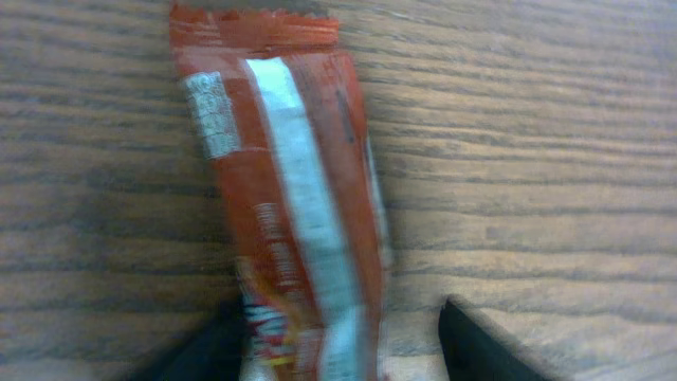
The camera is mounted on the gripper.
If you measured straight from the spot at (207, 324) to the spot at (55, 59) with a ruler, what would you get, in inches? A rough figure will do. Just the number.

3

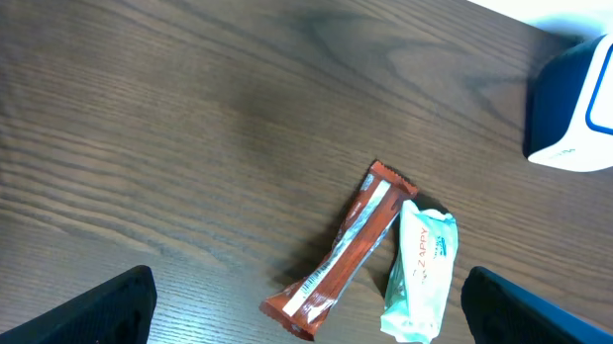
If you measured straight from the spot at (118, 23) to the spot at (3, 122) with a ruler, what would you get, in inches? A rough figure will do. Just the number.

5

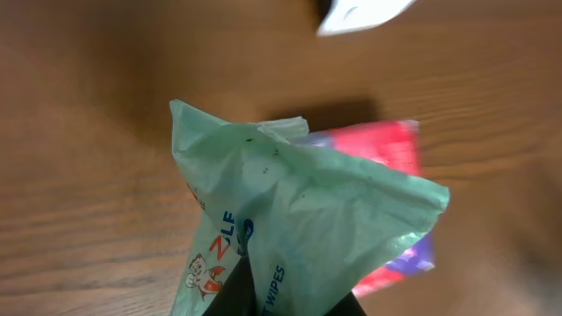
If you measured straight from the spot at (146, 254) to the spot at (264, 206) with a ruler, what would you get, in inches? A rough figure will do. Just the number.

8

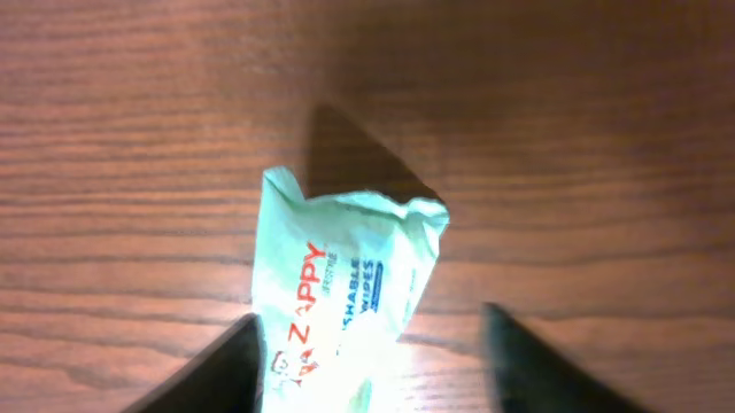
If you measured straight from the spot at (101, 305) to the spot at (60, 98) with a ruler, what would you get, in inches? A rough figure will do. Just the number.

4

